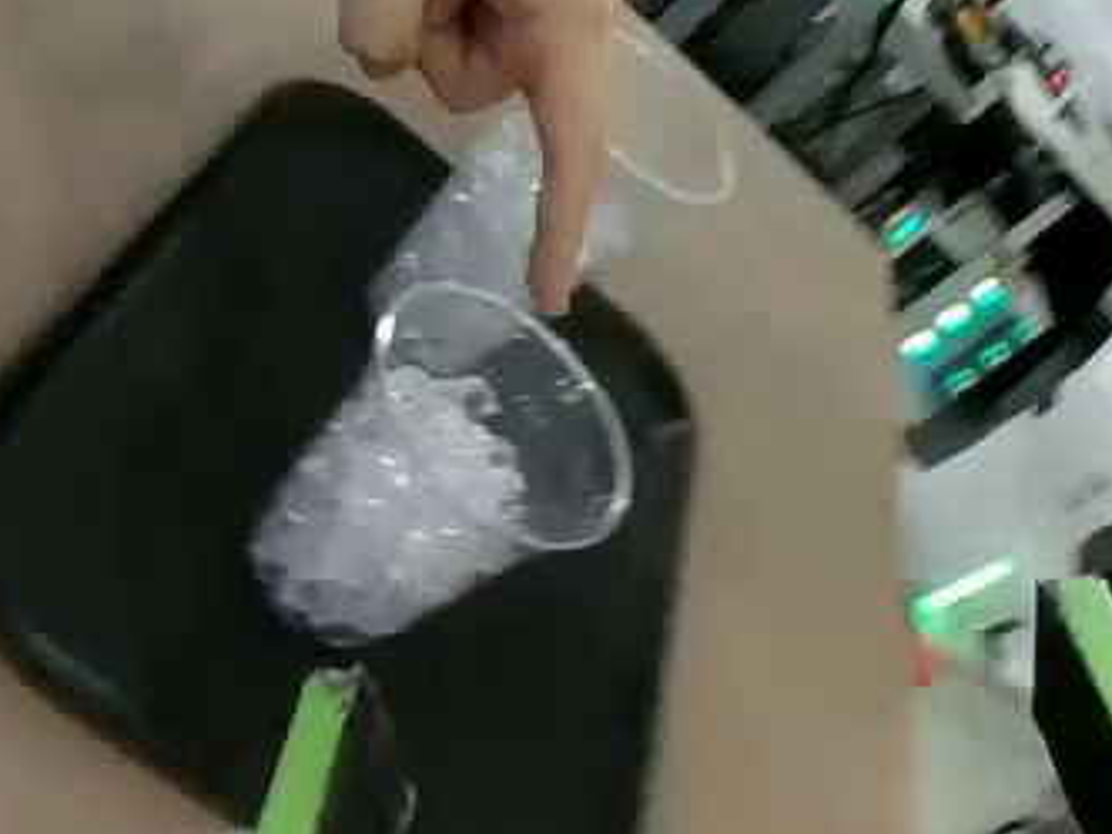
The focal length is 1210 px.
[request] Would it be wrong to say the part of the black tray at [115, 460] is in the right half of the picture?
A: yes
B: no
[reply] A: yes
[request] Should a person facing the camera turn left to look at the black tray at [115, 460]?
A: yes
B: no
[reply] B: no
